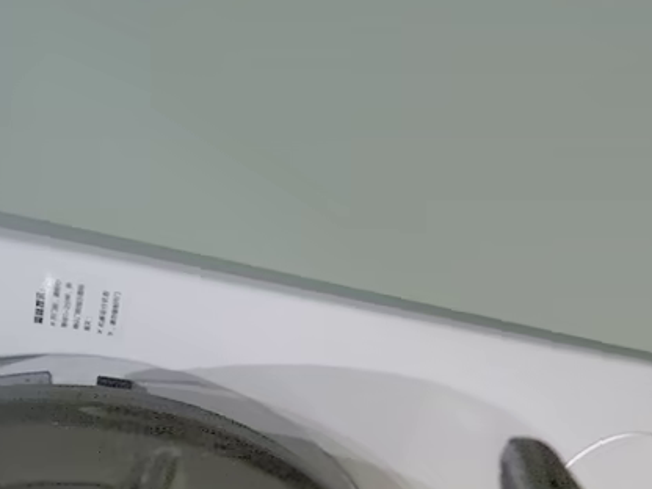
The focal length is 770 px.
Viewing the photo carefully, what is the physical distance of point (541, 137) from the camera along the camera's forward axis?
0.441m

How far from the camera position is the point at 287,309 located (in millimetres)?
452

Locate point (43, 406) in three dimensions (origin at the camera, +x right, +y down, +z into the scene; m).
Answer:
(-0.153, 0.087, 0.408)

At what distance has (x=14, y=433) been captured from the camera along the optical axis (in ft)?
1.356

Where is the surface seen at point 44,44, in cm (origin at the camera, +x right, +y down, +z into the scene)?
(-13.2, -9.2, 38.1)

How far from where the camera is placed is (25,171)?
1.304 ft

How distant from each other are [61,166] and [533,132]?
253 mm

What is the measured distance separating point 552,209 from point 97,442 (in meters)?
0.296

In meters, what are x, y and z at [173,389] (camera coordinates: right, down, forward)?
(-0.094, 0.089, 0.463)

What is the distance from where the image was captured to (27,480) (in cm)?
43.8

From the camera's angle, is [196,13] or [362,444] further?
[362,444]

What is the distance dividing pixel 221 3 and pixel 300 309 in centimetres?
16.9

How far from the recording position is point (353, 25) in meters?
0.402

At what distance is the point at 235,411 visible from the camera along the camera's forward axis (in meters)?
0.474

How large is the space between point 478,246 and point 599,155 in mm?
86

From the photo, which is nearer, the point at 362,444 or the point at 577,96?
the point at 577,96

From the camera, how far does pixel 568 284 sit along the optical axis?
479 millimetres

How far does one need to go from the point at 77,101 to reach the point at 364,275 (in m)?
0.178

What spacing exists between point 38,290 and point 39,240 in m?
0.028

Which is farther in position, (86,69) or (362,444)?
(362,444)

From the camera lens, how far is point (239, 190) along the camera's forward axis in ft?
1.381
